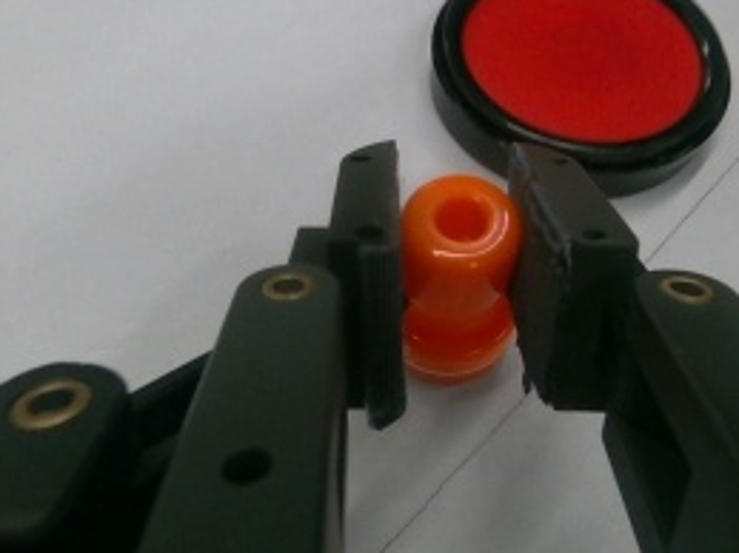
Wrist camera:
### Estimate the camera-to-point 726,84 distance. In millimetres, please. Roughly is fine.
~131 millimetres

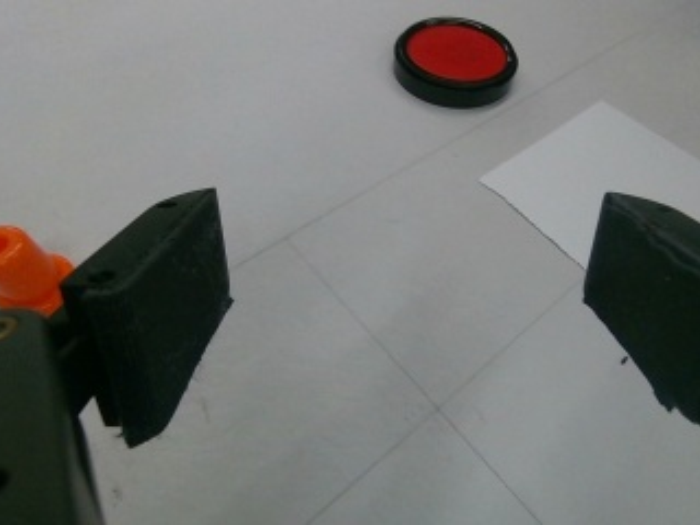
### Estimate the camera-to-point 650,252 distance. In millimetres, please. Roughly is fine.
~81 millimetres

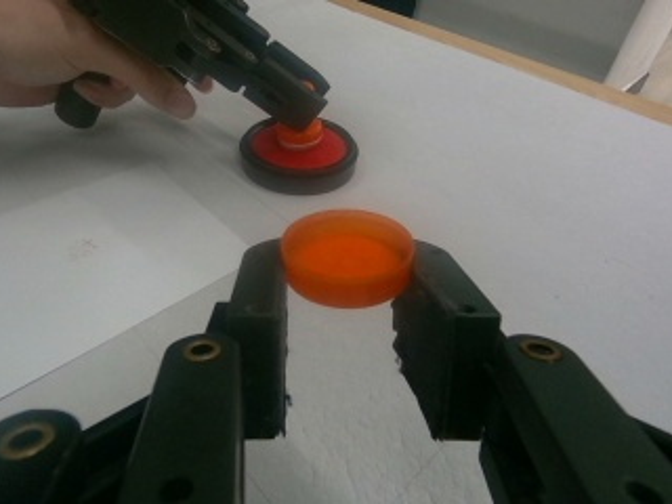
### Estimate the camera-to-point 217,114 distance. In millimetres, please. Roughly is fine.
~307 millimetres

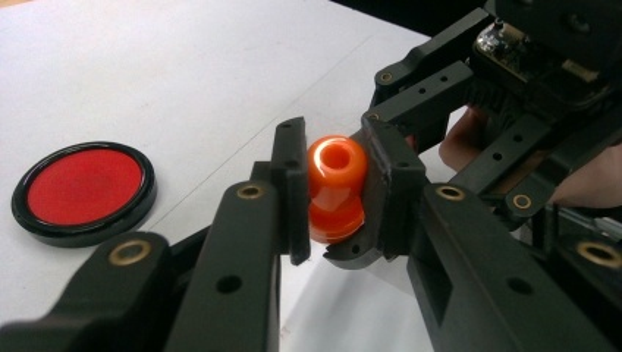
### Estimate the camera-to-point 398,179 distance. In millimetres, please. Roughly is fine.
~79 millimetres

